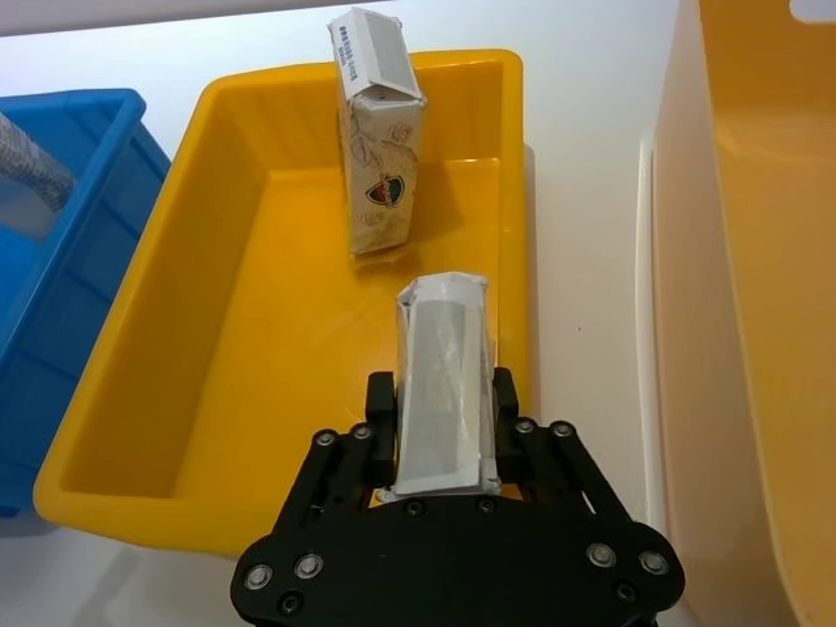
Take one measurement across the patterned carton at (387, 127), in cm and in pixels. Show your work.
True size ≈ 3.4 cm
Edges: (342, 132), (420, 124)
Apparent size = √((420 - 342)² + (132 - 124)²) = 78 px
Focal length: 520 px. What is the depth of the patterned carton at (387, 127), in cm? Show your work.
Distance from the camera = focal length × true size / apparent size = 520 × 3.4 / 78 = 22.7 cm
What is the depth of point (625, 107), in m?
0.329
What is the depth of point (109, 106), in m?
0.297
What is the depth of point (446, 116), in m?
0.291
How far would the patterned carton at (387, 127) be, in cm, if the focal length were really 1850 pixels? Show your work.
Distance from the camera = focal length × true size / apparent size = 1850 × 3.4 / 78 = 80.6 cm
